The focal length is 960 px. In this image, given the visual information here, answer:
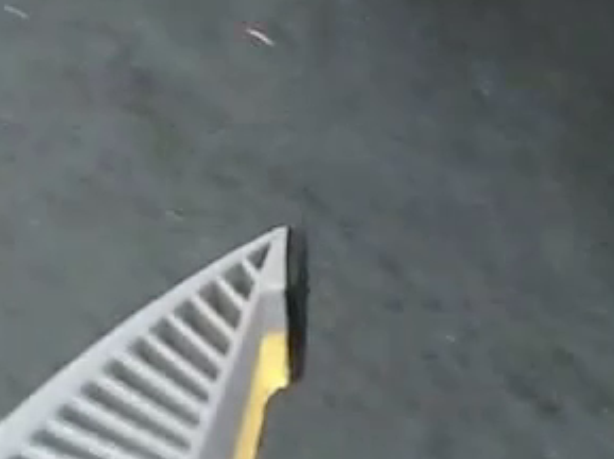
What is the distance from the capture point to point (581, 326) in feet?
0.517

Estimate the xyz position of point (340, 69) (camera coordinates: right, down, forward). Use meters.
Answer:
(0.006, -0.028, 0.165)

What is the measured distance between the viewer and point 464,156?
0.524 feet

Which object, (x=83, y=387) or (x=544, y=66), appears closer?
(x=83, y=387)

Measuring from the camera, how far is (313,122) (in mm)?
169

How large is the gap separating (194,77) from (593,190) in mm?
74

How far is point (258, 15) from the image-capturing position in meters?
0.170

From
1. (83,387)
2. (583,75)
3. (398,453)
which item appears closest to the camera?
(83,387)

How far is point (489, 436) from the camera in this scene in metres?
0.167

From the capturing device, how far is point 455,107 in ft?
0.521

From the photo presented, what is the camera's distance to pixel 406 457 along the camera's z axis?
0.174 meters

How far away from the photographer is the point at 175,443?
9.5 centimetres

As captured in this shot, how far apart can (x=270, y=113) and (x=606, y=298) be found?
0.065 meters

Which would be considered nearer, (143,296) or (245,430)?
(245,430)

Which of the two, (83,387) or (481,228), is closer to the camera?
(83,387)

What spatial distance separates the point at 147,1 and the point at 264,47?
0.084ft

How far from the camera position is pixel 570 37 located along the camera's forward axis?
149 mm

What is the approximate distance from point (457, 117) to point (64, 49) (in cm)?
7.9

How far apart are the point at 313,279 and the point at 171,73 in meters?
0.046

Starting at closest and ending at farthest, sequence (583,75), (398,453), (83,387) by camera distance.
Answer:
(83,387) → (583,75) → (398,453)

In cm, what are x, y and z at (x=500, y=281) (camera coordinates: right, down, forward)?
(3.2, 0.9, 16.1)

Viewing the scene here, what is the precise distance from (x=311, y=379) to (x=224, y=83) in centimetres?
5.6

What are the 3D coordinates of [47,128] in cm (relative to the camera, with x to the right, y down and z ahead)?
(-5.1, -2.0, 19.2)
